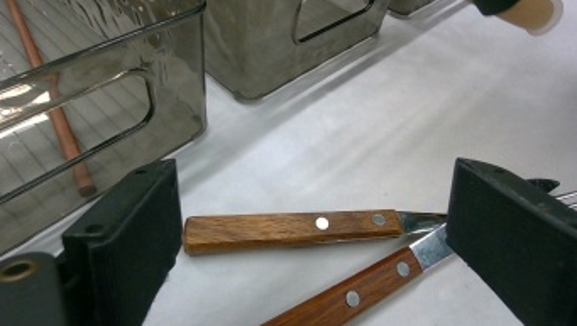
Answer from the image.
Depth check: which is nearer the camera, the spot at (396, 225) or the spot at (98, 9)? Answer in a sentence. Answer: The spot at (396, 225) is closer to the camera.
Can you tell how far the spot at (88, 188) is from the camera in inches? Tell me briefly. Answer: Roughly 6.4 inches.
Distance from camera: which is greater, the spot at (362, 137) or the spot at (403, 325)? Answer in a sentence. Answer: The farther one is the spot at (362, 137).
please estimate depth for the spot at (153, 260)
[inches] Tell me briefly. Answer: Roughly 3.2 inches.
How far is the spot at (98, 9) away from the spot at (403, 325) in inches? Tell me briefly. Answer: About 9.8 inches.
How far does the spot at (471, 306) lie from the point of view of this shot in inches? Tell me briefly. Answer: Roughly 6.4 inches.
